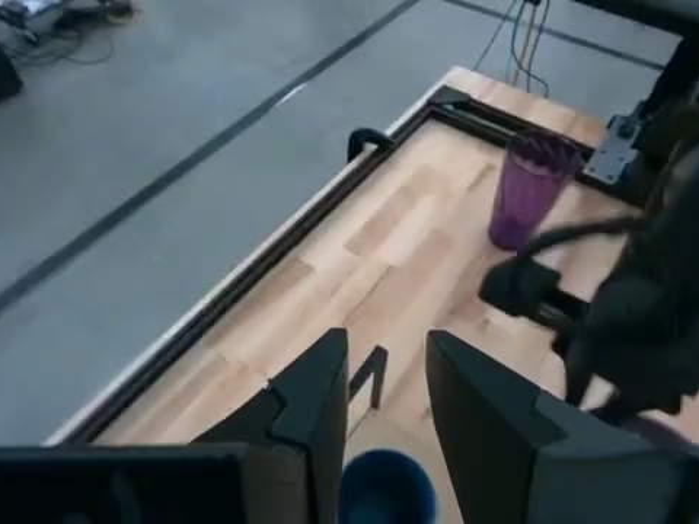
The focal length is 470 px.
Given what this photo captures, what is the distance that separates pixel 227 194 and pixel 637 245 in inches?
73.15

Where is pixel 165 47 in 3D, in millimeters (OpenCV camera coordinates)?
(-1062, -1236, 2700)

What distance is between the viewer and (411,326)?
611 millimetres

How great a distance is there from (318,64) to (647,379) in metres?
2.70

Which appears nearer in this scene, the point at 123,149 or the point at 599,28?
the point at 123,149

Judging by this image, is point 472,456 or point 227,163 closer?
point 472,456

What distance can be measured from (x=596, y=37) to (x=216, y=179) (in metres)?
2.43

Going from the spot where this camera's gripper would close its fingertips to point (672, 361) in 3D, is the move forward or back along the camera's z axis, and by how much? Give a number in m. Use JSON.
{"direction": "forward", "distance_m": 0.123}

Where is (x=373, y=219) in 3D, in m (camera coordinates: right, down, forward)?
(0.036, -0.065, 0.724)

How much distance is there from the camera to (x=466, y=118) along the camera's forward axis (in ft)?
2.82

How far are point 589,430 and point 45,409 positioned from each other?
65.51 inches

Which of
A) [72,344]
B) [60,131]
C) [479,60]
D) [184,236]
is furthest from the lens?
[479,60]

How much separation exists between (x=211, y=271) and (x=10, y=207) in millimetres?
919

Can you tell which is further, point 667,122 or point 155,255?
point 155,255

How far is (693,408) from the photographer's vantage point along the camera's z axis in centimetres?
54.7

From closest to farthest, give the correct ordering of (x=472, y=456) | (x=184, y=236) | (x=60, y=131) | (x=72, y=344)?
(x=472, y=456), (x=72, y=344), (x=184, y=236), (x=60, y=131)

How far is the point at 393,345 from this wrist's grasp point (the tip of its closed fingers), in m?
0.49

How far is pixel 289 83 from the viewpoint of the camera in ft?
8.26

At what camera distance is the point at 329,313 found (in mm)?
621

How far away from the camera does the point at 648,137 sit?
0.68 meters

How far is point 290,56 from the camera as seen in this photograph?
106.64 inches

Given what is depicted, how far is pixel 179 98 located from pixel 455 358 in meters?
2.61

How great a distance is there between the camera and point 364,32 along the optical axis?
114.82 inches

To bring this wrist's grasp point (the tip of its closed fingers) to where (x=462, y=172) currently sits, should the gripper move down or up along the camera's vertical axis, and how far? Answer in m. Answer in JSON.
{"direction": "up", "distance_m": 0.170}

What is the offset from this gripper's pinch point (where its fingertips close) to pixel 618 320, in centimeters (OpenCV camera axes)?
(13.2, 1.1, 13.8)

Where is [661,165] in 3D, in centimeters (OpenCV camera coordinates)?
(47.8, -14.8, 72.1)

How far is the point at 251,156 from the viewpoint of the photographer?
2.12 meters
